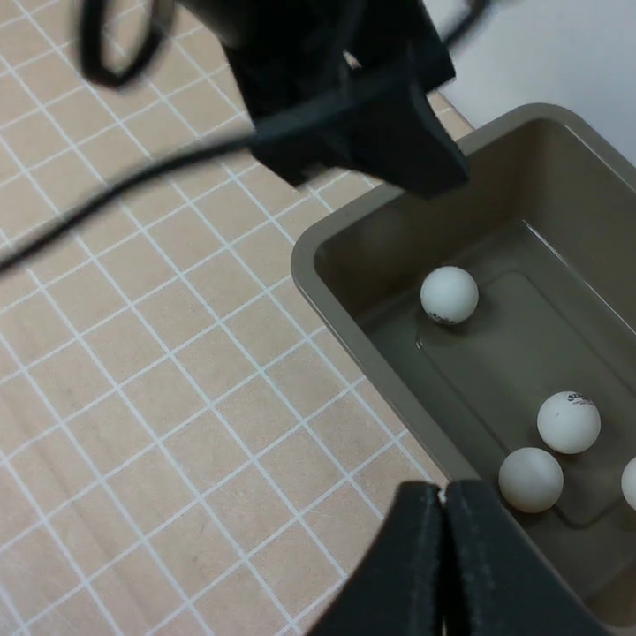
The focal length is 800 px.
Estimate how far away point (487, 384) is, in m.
0.548
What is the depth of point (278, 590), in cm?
48.0
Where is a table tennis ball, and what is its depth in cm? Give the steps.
Pixel: (570, 413)
Edge pixels: (537, 422), (600, 422)
Apparent size = 600 - 537 = 63 px
Physical size ≈ 3.9 cm
Distance = focal length · physical size / apparent size = 800 · 3.9 / 63 = 49.5 cm
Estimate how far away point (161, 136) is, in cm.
62.5
